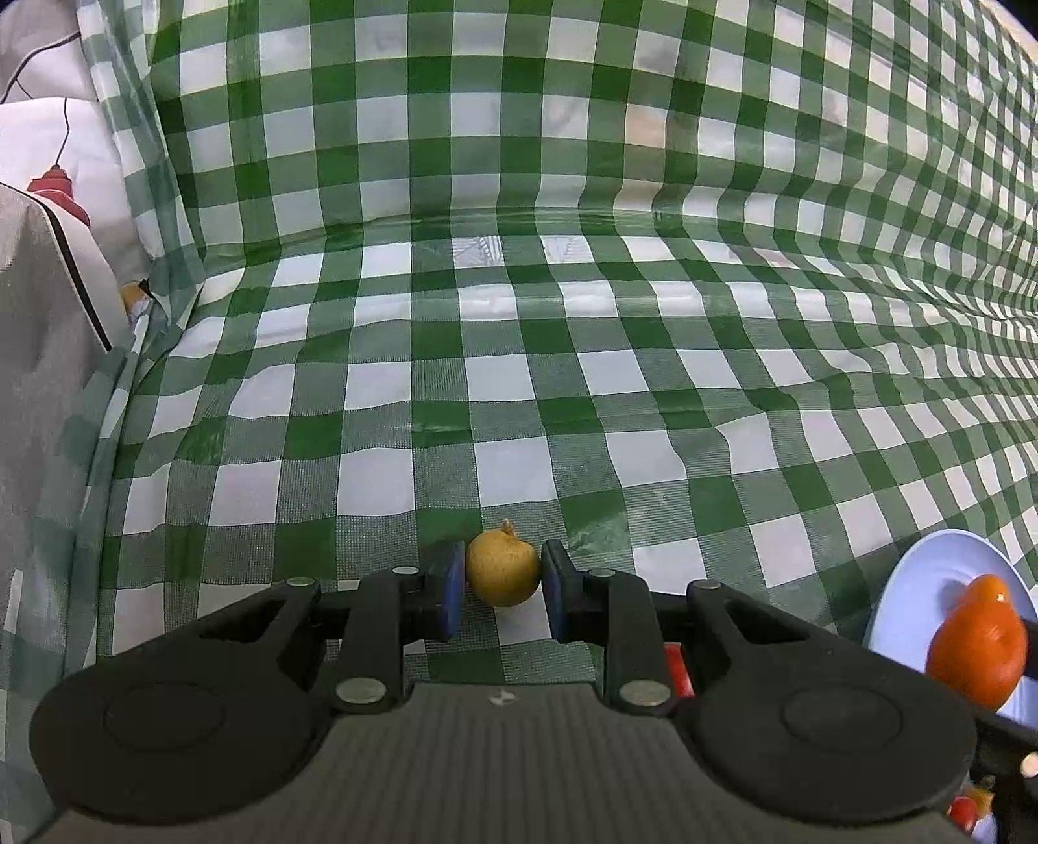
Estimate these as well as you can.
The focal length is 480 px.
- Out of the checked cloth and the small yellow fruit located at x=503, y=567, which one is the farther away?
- The more distant is the checked cloth.
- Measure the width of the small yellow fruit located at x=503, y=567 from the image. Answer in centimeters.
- Around 2.2 cm across.
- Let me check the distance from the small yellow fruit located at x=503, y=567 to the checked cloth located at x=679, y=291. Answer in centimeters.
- Roughly 23.4 cm in a straight line.
